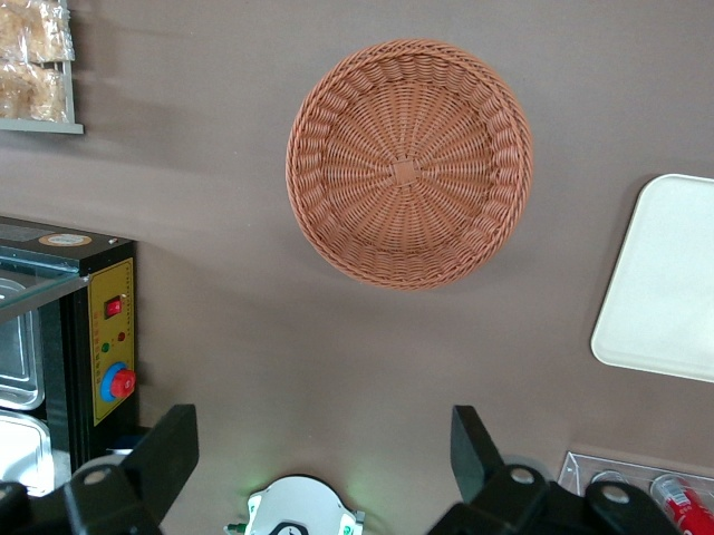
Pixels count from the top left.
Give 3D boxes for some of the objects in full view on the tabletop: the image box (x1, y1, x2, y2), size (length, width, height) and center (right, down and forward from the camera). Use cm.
1. round wicker basket: [287, 39, 532, 290], [28.2, 28.1, 5.9], [6.1, -12.0, 54.3] cm

